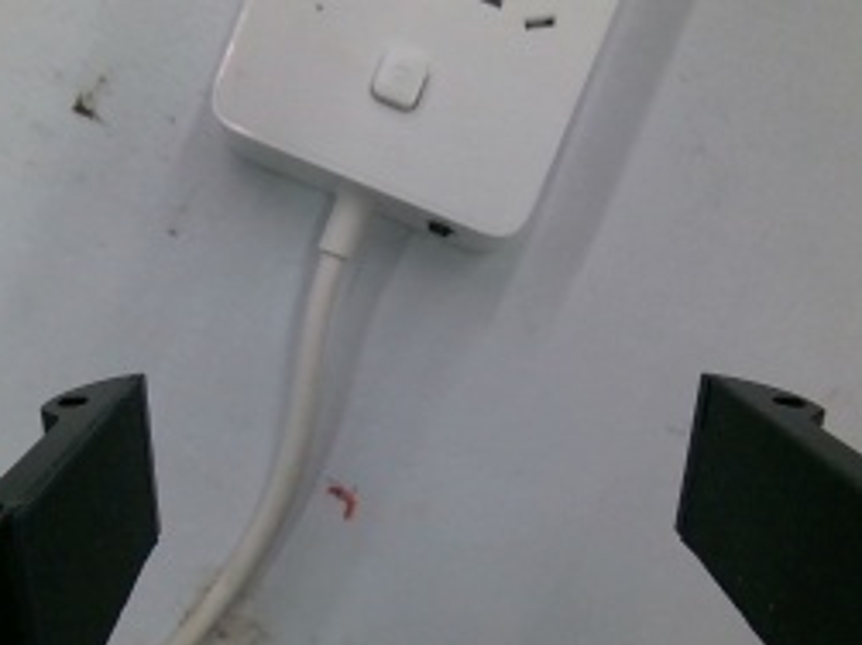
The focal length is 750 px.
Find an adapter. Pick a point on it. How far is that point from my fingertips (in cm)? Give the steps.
Where the fingertips would meet: at (417, 461), depth: about 11.4 cm
Adapter: at (396, 97), depth: about 18.4 cm
Forward = object depth - fingertip depth = 18.4 - 11.4 = 7.0 cm
Right of the fingertips: about 0.1 cm
Down from the fingertips: about -8.5 cm
Straight-line distance = sqrt(forward^2 + right^2 + down^2) = sqrt(7.0^2 + 0.1^2 + (-8.5)^2) = 11.0 cm
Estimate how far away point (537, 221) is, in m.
0.22
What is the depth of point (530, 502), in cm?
22.6
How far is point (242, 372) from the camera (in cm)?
22.1
